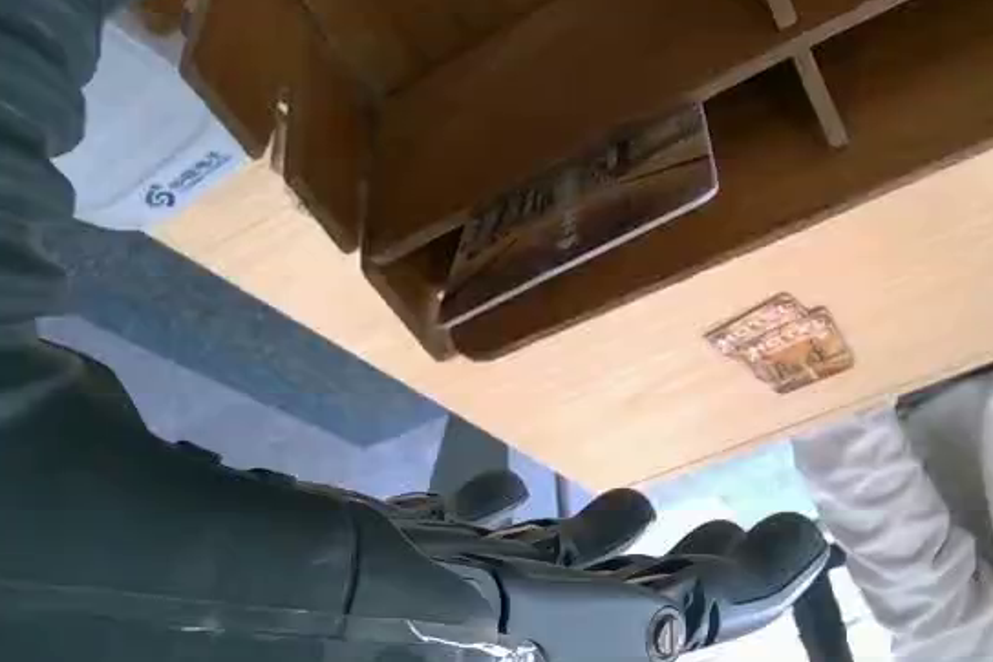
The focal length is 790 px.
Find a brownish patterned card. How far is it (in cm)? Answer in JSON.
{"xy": [580, 207], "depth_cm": 14.5}
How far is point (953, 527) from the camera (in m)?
0.822
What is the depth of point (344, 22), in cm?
19.7
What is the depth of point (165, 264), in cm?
137.5
